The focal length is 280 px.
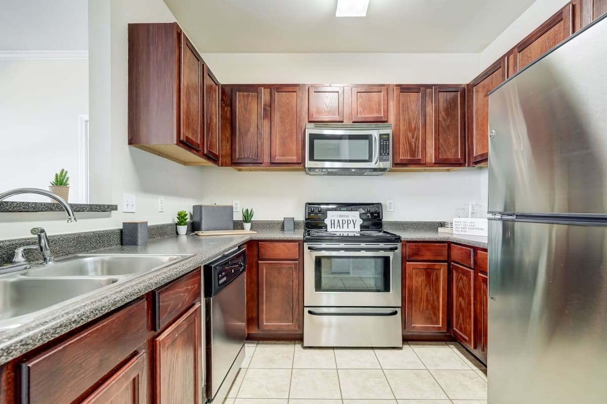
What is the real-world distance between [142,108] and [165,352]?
1.33 m

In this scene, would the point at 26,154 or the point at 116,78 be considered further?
the point at 26,154

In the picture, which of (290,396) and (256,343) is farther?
(256,343)

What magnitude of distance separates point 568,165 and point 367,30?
205 cm

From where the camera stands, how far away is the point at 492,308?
1.24m

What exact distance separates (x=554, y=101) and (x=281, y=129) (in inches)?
73.4

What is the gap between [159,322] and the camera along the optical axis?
92 centimetres

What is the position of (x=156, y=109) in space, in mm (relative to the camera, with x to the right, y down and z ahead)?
(-853, -534, 1605)

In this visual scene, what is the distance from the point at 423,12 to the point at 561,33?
3.24 ft

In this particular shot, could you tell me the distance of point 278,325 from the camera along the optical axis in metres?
2.16

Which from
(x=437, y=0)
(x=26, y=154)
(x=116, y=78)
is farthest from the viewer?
(x=26, y=154)

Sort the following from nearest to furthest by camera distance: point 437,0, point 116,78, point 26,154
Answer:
1. point 116,78
2. point 437,0
3. point 26,154

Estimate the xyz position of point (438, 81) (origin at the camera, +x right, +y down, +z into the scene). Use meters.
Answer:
(1.34, -1.20, 2.76)

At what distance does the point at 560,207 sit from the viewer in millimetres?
886

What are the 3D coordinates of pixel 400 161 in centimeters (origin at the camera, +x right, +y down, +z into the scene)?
(85, -36, 242)

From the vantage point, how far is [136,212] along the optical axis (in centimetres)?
171

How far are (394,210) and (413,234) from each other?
424 mm

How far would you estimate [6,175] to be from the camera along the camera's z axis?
2496 millimetres

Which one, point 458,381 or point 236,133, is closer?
point 458,381

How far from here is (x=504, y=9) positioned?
2.13m

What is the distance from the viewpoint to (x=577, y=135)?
0.83m

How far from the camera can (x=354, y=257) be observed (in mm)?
2137

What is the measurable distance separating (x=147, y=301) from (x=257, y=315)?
4.64ft
